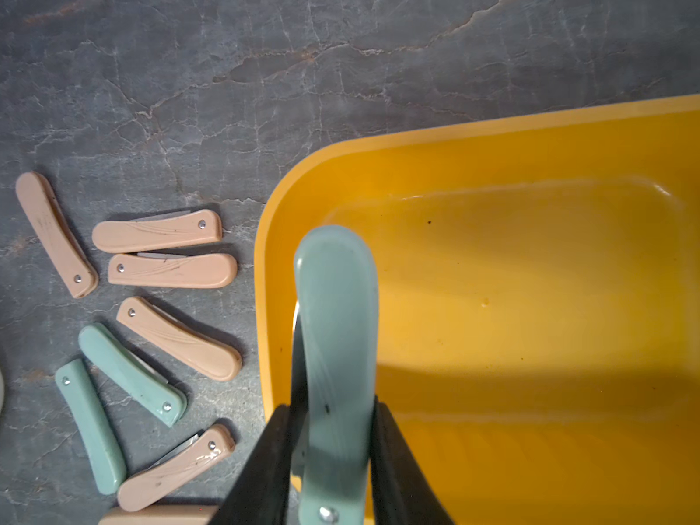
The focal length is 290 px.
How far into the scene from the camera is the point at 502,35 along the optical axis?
0.183 m

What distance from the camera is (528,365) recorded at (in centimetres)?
18.8

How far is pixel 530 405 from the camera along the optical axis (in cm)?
18.9

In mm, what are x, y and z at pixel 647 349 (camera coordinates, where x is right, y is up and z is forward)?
(166, -46, 182)

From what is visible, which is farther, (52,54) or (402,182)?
(52,54)

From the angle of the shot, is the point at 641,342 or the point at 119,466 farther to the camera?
the point at 119,466

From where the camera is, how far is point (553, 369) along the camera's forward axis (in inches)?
7.35

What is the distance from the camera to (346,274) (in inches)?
3.16

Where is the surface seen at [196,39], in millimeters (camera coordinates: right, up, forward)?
(-109, 147, 195)

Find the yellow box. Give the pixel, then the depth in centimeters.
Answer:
[540, 135], 13.2 centimeters

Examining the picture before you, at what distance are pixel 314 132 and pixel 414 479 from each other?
18.1cm

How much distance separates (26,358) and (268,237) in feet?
0.826

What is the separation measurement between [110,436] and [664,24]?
43.1 centimetres

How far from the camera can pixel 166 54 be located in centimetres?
19.7

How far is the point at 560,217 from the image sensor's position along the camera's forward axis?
0.183 meters

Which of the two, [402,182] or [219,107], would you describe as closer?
[402,182]

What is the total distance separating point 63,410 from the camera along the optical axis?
0.215 metres

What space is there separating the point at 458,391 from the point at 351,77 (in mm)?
198

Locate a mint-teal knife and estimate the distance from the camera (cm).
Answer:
(336,346), 8.3 cm
